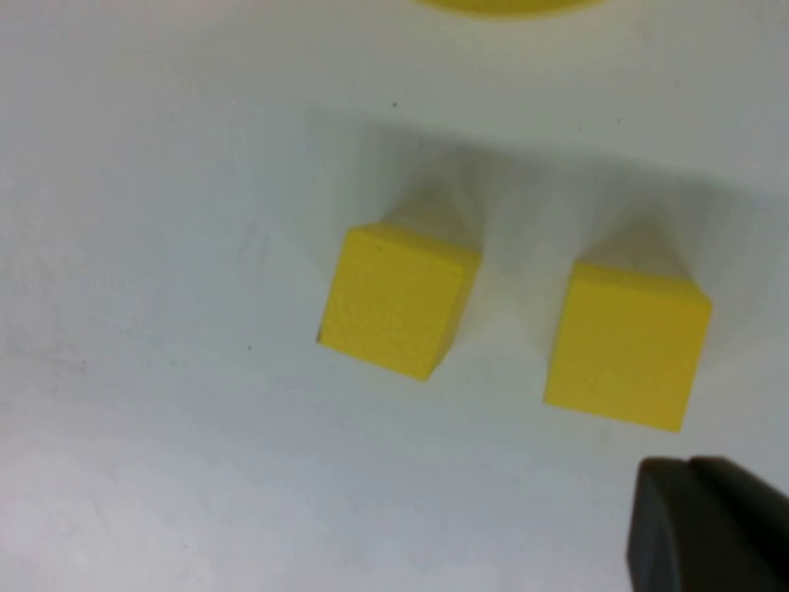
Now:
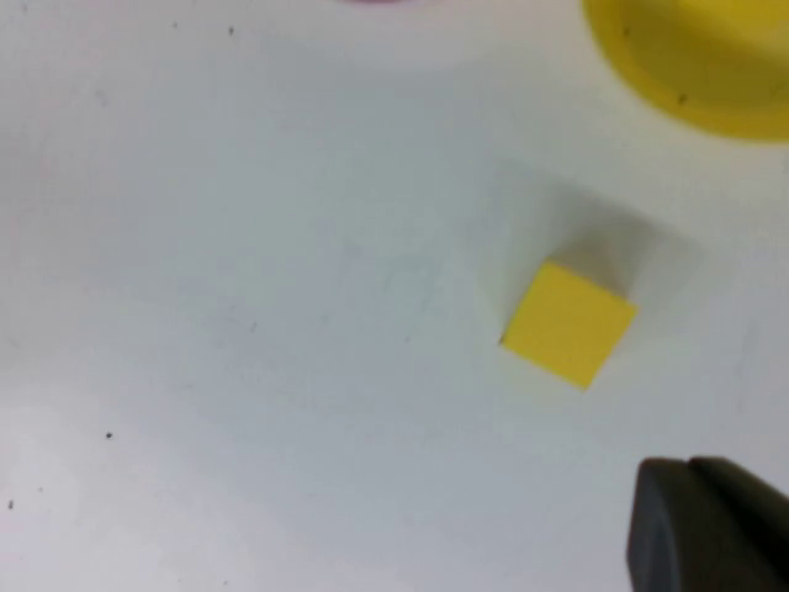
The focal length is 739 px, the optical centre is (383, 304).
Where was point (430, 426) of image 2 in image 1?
[298, 441]
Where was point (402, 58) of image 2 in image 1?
[164, 19]
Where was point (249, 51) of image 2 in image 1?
[0, 50]
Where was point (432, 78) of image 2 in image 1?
[202, 35]
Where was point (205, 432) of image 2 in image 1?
[61, 490]
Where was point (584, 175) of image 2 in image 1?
[401, 115]
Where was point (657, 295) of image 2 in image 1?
[516, 241]
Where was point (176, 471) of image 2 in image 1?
[44, 537]
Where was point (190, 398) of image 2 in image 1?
[37, 456]
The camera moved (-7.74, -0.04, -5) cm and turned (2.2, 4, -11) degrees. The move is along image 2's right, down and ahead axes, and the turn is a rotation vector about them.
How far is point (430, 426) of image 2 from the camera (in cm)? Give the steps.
In image 1: (298, 441)
Lens distortion: small
Without the rotation = (298, 441) rotated by (-2.2, -4, 11) degrees = (217, 448)
Parallax in x = 217 − 430 = -213 px
Pixels from centre = 217 − 383 = -166 px
Depth = (focal length × move right − pixels from centre × move ahead) ÷ parallax = (739 × (-7.74) − (-166) × (-5)) ÷ (-213) = (-5719.86 − 830) ÷ (-213) = -6549.86 ÷ (-213) = 30.8 cm
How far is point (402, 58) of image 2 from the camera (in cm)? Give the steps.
In image 1: (164, 19)
Lens distortion: small
Without the rotation = (164, 19) rotated by (-2.2, -4, 11) degrees = (167, 4)
Parallax in x = 167 − 402 = -235 px
Pixels from centre = 167 − 383 = -216 px
Depth = (focal length × move right − pixels from centre × move ahead) ÷ parallax = (739 × (-7.74) − (-216) × (-5)) ÷ (-235) = (-5719.86 − 1080) ÷ (-235) = -6799.86 ÷ (-235) = 28.9 cm
